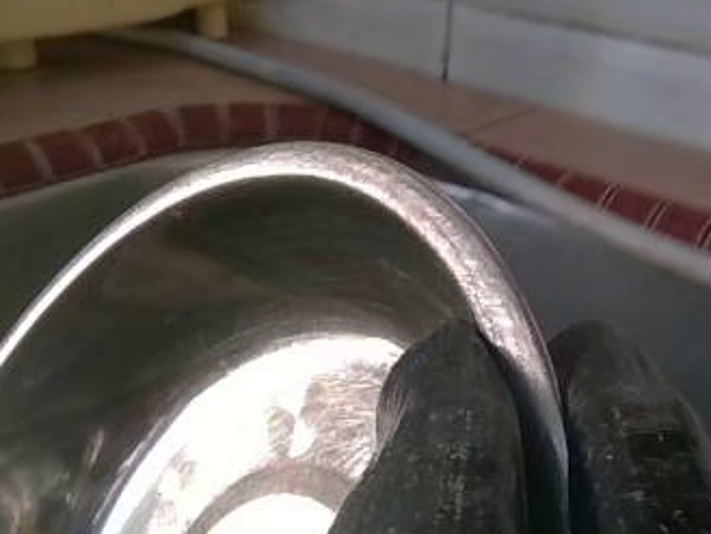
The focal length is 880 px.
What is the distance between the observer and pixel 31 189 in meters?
0.33

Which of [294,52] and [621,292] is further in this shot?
[294,52]

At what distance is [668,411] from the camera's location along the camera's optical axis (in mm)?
71

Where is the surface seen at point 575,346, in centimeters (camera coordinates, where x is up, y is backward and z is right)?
(-0.8, -8.8, 2.3)

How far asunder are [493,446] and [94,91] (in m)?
0.35

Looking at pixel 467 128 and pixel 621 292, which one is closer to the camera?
pixel 621 292

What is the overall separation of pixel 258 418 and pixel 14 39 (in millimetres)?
262

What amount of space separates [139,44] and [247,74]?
0.229 feet

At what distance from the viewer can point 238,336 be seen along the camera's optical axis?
0.18 m

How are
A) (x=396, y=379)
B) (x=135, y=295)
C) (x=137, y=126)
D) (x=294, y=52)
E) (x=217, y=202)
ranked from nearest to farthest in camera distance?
1. (x=396, y=379)
2. (x=217, y=202)
3. (x=135, y=295)
4. (x=137, y=126)
5. (x=294, y=52)

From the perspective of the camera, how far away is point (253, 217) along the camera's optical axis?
153 mm

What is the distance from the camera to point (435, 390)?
0.08 metres

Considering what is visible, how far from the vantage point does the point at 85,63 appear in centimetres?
42.1

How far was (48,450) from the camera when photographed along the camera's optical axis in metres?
0.19

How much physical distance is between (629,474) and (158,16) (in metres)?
0.40

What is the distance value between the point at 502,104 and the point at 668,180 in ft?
0.33

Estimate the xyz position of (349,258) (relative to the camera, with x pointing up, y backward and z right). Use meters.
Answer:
(0.001, -0.146, -0.001)

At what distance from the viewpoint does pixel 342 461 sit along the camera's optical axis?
0.15m

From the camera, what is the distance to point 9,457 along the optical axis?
0.609 ft

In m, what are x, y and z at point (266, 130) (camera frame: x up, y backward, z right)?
(0.056, -0.372, -0.035)

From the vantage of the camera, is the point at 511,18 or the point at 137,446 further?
the point at 511,18

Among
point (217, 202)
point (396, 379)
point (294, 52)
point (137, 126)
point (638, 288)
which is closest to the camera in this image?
point (396, 379)

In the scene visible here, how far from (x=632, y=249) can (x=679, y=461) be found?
0.713 feet
